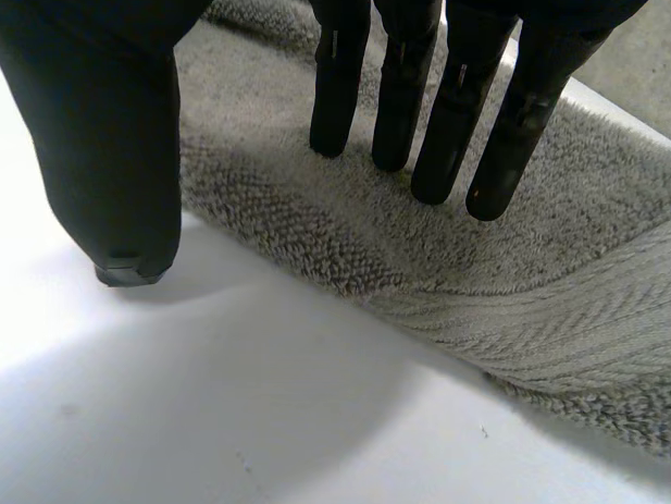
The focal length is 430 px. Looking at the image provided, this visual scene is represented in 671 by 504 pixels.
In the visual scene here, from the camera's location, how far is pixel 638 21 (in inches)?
22.28

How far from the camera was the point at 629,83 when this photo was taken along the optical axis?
0.590 meters

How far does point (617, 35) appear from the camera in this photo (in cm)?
58.6

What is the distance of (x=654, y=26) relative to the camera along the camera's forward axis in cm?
55.6

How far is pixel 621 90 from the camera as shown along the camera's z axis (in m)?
0.598
